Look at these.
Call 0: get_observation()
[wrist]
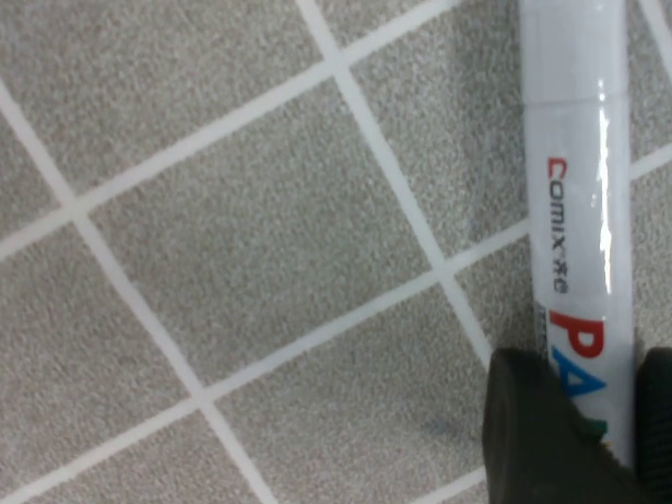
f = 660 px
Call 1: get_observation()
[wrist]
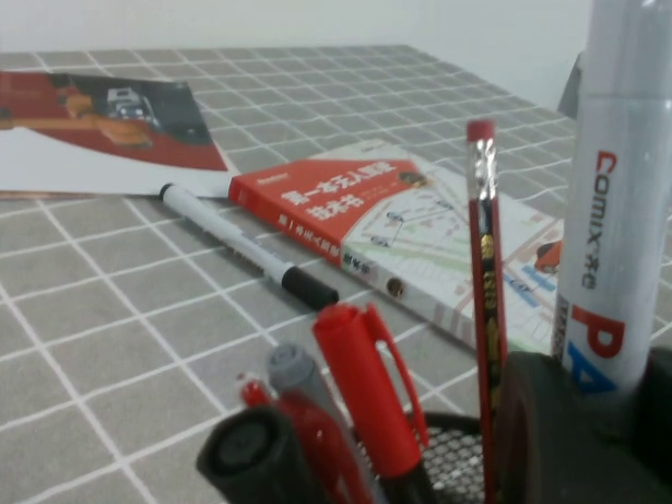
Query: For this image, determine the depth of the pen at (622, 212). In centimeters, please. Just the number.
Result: 9.9
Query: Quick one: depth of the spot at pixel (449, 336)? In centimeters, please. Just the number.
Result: 36.2
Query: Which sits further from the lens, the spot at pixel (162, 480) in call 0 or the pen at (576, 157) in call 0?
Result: spot at pixel (162, 480) in call 0
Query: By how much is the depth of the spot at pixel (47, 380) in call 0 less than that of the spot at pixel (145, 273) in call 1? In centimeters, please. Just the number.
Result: 24.5
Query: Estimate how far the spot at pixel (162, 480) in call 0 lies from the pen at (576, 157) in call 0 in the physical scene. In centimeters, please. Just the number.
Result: 8.9
